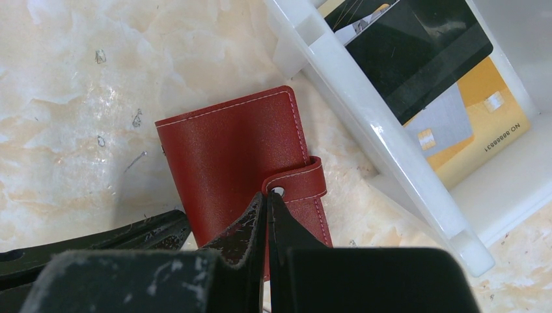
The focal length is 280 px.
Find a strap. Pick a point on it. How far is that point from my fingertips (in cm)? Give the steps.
Where the fingertips would meet: at (268, 197), depth ≈ 14.9 cm
Strap: at (301, 182), depth ≈ 15.4 cm
Forward = object depth − fingertip depth = 15.4 − 14.9 = 0.5 cm
Right of the fingertips ≈ 1.8 cm
Down from the fingertips ≈ -0.7 cm
Distance = √(forward² + right² + down²) = √(0.5² + 1.8² + (-0.7)²) = 2.0 cm
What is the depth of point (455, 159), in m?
0.167
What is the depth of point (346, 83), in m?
0.087
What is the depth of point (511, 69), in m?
0.167
